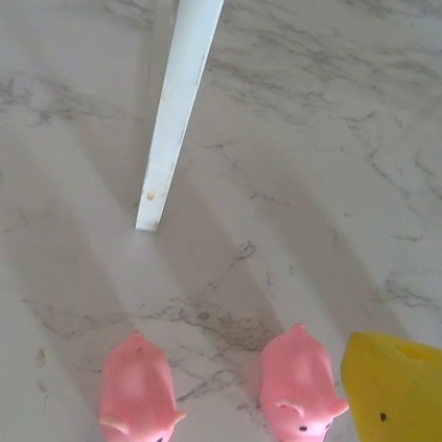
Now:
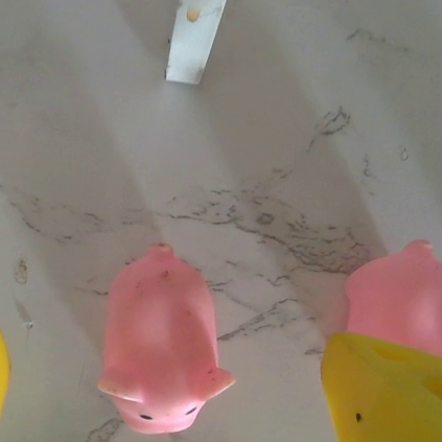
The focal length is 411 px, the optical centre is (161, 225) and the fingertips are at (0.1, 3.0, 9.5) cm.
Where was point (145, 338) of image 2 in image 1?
[128, 391]
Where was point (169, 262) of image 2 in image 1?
[142, 342]
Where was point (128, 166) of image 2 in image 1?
[111, 284]
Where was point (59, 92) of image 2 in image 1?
[65, 237]
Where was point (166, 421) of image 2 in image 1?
out of view
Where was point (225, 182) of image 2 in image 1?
[176, 292]
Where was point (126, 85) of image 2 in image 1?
[110, 232]
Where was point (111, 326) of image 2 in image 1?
[105, 386]
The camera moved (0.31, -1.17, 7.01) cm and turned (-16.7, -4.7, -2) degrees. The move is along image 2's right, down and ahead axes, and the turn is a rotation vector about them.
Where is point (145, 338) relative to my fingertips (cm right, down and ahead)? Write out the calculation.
Same point in image 1: (128, 391)
Lens distortion: small
Corrected for the turn = (128, 391) rotated by (16.7, 4.7, 2) degrees = (160, 262)
Parallax in y = 262 - 338 = -76 px
Pixels from centre = 262 - 225 = 37 px
Depth = (focal length * move down - pixels from centre * move ahead) / parallax = (411 * (-1.17) - 37 * 7.01) / (-76) = (-480.87 - 259.37) / (-76) = -740.24 / (-76) = 9.7 cm
Right of the camera = (x - centre x) * depth / focal length = (145 - 161) * 9.7 / 411 = -0.4 cm
Down from the camera = (y - centre y) * depth / focal length = (338 - 225) * 9.7 / 411 = 2.7 cm
Offset = (right, down, depth) - fingertips = (-0.4, 2.7, 9.7) - (0.1, 3.0, 9.5) = (-0.5, -0.3, 0.2) cm
Is that point where the fingertips would close? yes
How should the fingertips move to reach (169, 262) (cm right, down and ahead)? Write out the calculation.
Same point in image 1: (142, 342)
Lens distortion: small
Corrected for the turn = (142, 342) rotated by (16.7, 4.7, 2) degrees = (174, 219)
Parallax in y = 219 - 262 = -43 px
Pixels from centre = 219 - 225 = -6 px
Depth = (focal length * move down - pixels from centre * move ahead) / parallax = (411 * (-1.17) - (-6) * 7.01) / (-43) = (-480.87 - (-42.06)) / (-43) = -438.81 / (-43) = 10.2 cm
Right of the camera = (x - centre x) * depth / focal length = (169 - 161) * 10.2 / 411 = 0.2 cm
Down from the camera = (y - centre y) * depth / focal length = (262 - 225) * 10.2 / 411 = 0.9 cm
Offset = (right, down, depth) - fingertips = (0.2, 0.9, 10.2) - (0.1, 3.0, 9.5) = (0.1, -2.1, 0.7) cm
Is that point where the fingertips would close? no
